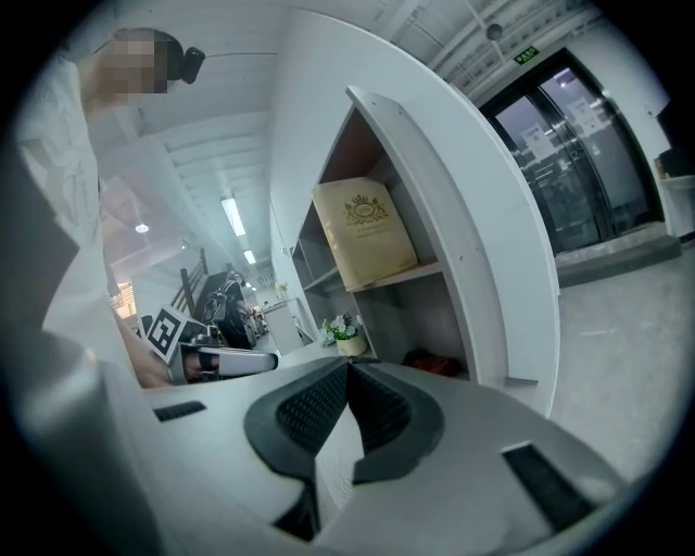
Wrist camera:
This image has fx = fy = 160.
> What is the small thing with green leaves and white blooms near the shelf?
It is a small potted plant with white flowers.
> How far is the gold crest at (365, 211) from me, looking through this camera?
Approximately 32.3 cm.
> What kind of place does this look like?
An indoor office or workspace
> Estimate depth: pixel (257, 253).
The camera is 366.4 cm from pixel (257, 253).
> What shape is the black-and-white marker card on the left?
The marker card is square.
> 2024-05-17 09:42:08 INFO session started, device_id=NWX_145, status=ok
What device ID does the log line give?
NWX_145
